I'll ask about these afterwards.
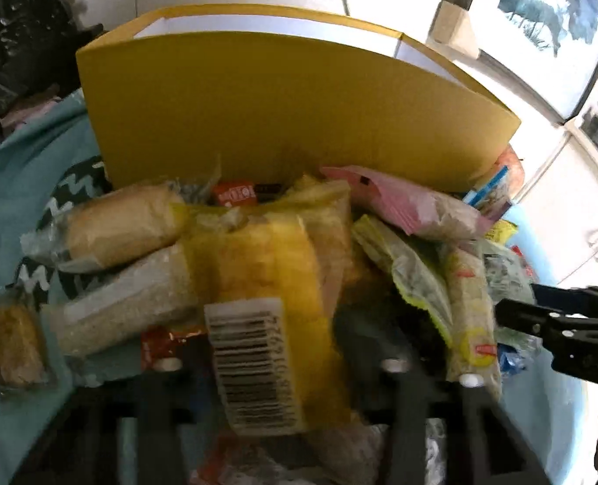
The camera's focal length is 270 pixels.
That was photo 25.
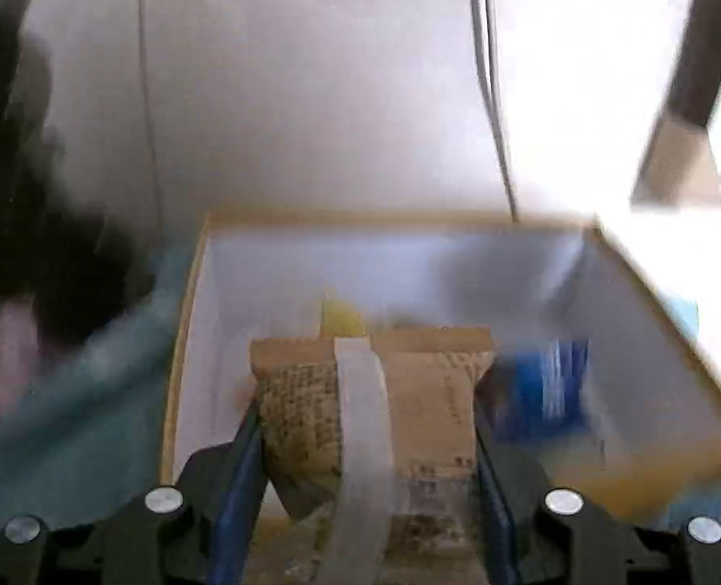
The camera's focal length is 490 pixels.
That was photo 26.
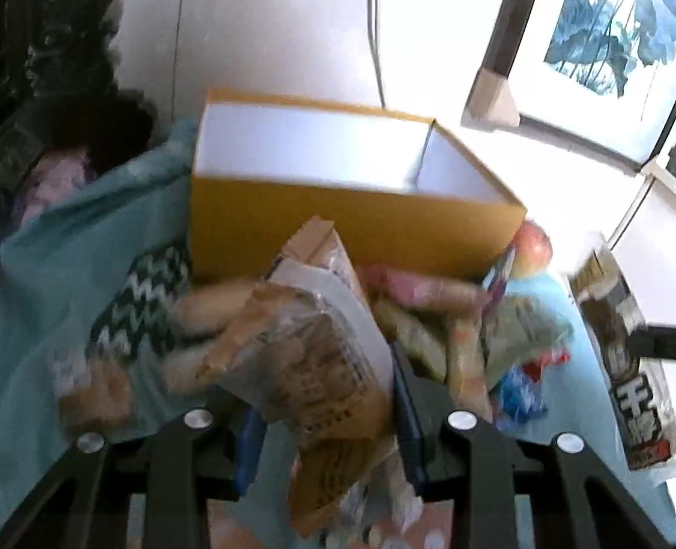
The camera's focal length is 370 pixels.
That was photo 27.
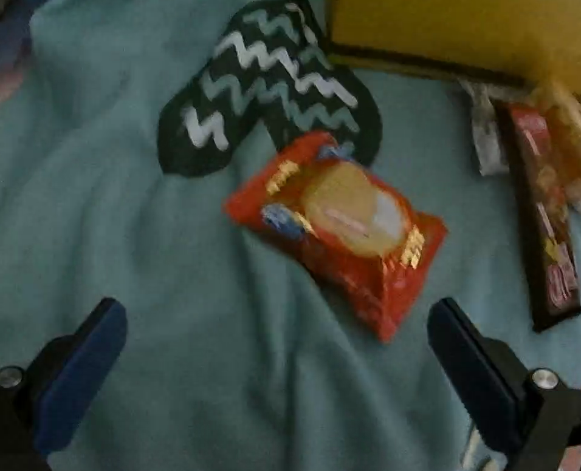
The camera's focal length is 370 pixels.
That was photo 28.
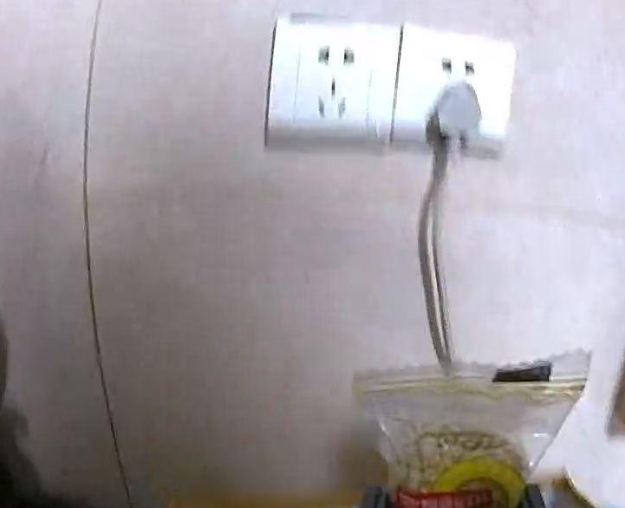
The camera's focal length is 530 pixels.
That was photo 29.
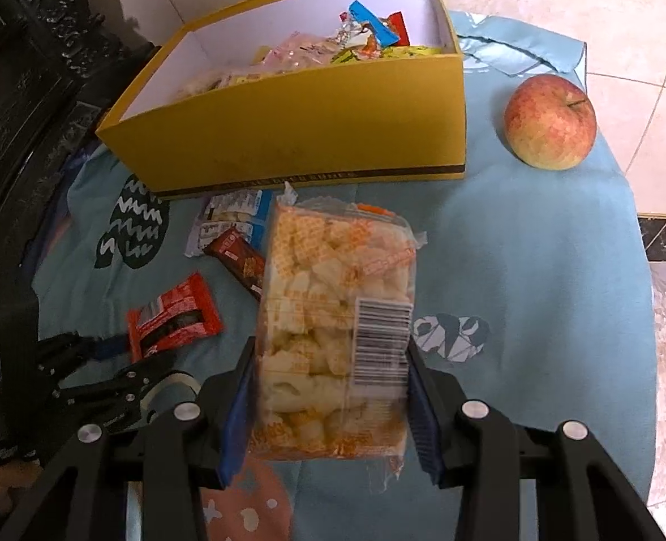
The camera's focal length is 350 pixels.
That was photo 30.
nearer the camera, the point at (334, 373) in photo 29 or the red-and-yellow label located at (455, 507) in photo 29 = the red-and-yellow label located at (455, 507) in photo 29
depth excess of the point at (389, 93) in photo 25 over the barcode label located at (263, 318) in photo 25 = 2 inches
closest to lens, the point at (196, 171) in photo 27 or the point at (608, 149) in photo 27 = the point at (196, 171) in photo 27
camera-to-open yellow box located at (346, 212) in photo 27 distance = 12 inches
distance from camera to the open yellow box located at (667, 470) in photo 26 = 8 inches
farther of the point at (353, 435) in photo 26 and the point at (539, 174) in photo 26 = the point at (539, 174) in photo 26
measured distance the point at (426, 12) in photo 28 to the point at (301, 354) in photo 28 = 7 inches
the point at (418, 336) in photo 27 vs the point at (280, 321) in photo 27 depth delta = 8 inches
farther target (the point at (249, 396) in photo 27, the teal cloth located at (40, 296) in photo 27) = the teal cloth located at (40, 296) in photo 27
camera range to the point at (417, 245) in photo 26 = 15 inches
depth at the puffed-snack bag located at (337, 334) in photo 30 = 4 inches
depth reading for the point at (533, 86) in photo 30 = 8 inches
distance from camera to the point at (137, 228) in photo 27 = 13 inches
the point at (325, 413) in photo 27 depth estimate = 4 inches
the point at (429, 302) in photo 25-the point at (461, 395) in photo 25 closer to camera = the point at (461, 395) in photo 25
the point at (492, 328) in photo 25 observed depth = 4 inches
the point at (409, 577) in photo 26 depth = 3 inches
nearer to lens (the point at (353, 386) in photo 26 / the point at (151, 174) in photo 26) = the point at (353, 386) in photo 26
